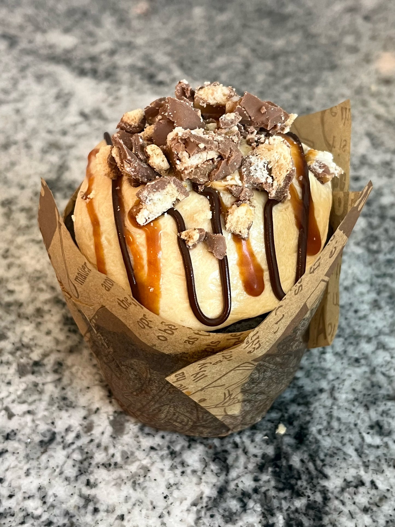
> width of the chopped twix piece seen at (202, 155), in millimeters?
approx. 14 millimeters
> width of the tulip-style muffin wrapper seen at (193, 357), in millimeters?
approx. 88 millimeters
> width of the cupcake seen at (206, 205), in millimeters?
approx. 68 millimeters
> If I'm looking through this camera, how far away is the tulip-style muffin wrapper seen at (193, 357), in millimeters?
approx. 214 millimeters
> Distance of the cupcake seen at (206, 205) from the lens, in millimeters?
approx. 210 millimeters
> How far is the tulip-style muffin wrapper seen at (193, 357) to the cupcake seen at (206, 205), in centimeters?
approx. 4.0 centimeters
